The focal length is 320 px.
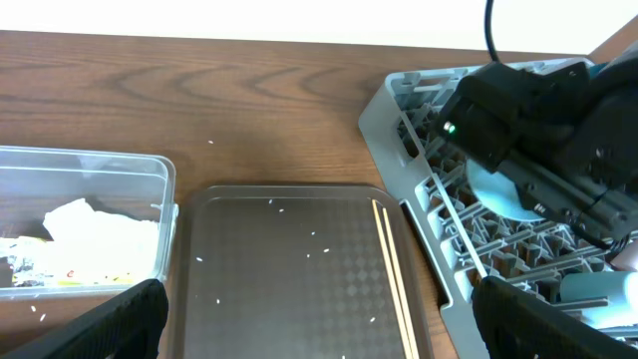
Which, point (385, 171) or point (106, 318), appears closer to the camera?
point (106, 318)

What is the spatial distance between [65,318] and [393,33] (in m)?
0.662

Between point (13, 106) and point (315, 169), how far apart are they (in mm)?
404

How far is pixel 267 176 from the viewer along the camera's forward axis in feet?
1.514

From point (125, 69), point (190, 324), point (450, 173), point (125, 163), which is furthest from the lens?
point (125, 69)

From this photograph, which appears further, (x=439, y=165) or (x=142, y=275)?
(x=439, y=165)

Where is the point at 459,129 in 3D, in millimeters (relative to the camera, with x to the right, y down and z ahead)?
(104, -38, 244)

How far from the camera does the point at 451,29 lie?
2.140ft

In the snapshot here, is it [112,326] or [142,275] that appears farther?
[142,275]

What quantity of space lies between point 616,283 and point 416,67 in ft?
1.536

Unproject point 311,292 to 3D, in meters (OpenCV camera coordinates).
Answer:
(-0.012, 0.140, 0.401)

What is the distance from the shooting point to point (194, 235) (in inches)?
15.62

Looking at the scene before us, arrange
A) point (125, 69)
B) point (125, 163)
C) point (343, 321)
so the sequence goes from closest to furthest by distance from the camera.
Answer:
1. point (125, 163)
2. point (343, 321)
3. point (125, 69)

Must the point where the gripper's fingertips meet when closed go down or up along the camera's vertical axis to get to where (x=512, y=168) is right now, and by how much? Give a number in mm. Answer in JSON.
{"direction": "up", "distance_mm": 42}

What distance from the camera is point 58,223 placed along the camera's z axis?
12.74 inches

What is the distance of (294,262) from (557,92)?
0.321 metres

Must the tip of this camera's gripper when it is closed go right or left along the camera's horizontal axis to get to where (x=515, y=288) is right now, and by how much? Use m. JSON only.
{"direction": "right", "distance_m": 0.050}

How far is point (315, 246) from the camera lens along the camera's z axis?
16.87 inches

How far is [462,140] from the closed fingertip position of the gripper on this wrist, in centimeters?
19.5

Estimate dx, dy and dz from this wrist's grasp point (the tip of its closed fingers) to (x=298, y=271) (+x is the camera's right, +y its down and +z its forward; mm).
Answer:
(-28, 82, 314)

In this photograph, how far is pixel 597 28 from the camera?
0.752 meters

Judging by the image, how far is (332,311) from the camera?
0.397 m

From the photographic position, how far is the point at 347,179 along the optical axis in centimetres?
49.1

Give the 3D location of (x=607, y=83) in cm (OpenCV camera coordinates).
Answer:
(15.3, -5.2, 17.2)

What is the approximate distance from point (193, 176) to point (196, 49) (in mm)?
233

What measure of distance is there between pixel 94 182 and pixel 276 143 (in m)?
0.235

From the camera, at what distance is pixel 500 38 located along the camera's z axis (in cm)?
71.0
